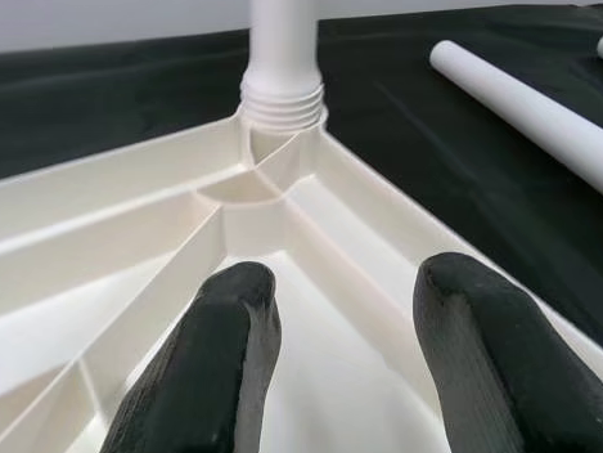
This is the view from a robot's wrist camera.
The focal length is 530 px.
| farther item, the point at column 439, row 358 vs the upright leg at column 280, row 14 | the upright leg at column 280, row 14 |
